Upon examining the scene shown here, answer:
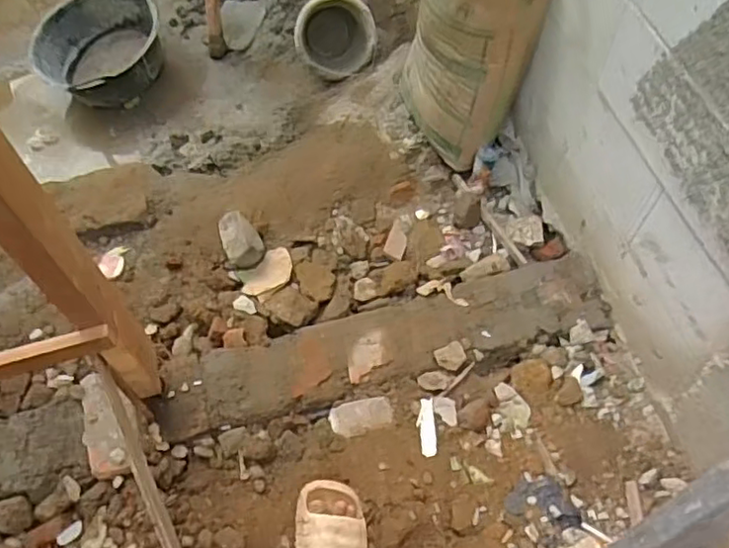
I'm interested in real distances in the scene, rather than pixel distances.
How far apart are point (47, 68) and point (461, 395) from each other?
5.693ft

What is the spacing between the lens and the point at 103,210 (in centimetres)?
170.6

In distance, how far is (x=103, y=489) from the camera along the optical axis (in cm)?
130.3

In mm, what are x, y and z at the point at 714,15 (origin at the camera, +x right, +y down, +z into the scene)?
(510, -376, 930)

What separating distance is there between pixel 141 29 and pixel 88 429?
62.22 inches

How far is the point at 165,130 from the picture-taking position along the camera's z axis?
6.731 feet

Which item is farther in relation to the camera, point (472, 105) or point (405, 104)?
point (405, 104)

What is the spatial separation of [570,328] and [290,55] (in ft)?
4.445

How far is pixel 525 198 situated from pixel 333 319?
1.986 feet

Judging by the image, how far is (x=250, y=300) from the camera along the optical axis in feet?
5.121

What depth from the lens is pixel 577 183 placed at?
1.479 metres

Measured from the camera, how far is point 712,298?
1.112 meters

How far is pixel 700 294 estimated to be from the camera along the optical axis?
1144mm

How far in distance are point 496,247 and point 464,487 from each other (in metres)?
0.625

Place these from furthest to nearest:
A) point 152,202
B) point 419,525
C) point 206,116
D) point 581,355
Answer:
point 206,116, point 152,202, point 581,355, point 419,525

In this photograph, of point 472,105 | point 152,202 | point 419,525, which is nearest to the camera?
point 419,525

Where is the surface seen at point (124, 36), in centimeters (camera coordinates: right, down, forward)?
(-86.9, -86.2, 231.3)

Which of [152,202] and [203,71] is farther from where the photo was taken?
[203,71]

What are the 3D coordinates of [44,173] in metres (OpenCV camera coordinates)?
(-1.033, -0.324, 2.062)

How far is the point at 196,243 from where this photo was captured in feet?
5.495

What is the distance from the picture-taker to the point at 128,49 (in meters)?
2.332

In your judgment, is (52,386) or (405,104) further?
(405,104)

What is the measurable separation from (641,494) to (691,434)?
0.509 feet
